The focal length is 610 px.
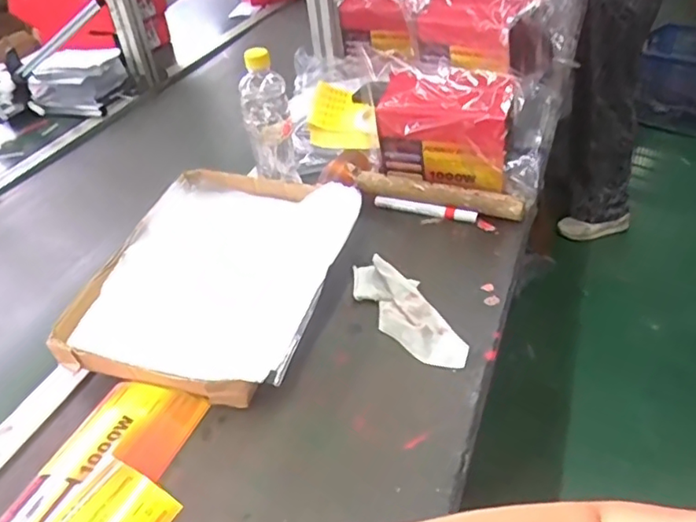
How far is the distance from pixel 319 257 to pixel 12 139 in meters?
0.812

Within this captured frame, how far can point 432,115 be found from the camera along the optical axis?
2.411ft

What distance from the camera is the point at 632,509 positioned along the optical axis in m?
0.328

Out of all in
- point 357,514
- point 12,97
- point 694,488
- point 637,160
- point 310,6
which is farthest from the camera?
point 637,160

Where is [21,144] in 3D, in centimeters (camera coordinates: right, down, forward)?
(-60.1, -21.5, 111.7)

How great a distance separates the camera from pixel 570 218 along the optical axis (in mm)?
1809

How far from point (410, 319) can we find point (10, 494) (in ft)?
1.310

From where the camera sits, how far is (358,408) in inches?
22.03

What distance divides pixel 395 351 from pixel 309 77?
60.5cm

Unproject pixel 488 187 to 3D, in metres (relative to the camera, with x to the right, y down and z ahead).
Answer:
(0.180, -0.094, 0.773)

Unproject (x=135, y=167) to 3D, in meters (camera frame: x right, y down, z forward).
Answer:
(-0.377, -0.165, 1.075)

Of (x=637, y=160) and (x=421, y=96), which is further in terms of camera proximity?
(x=637, y=160)

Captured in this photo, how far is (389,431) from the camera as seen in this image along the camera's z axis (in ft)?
1.765

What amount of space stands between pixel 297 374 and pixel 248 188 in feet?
0.937

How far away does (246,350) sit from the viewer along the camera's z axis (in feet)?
1.881

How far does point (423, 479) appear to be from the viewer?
50.0 cm

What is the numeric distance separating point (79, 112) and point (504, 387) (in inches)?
45.11

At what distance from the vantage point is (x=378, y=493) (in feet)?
1.643

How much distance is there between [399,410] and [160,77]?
0.922m

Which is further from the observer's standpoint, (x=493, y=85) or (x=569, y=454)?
(x=569, y=454)

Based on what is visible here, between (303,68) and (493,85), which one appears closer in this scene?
(493,85)

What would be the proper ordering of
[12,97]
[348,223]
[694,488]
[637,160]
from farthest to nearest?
1. [637,160]
2. [694,488]
3. [12,97]
4. [348,223]

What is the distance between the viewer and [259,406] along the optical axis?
570mm
